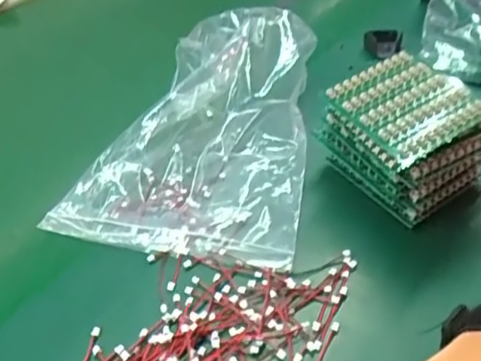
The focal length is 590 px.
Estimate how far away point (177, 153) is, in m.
0.417
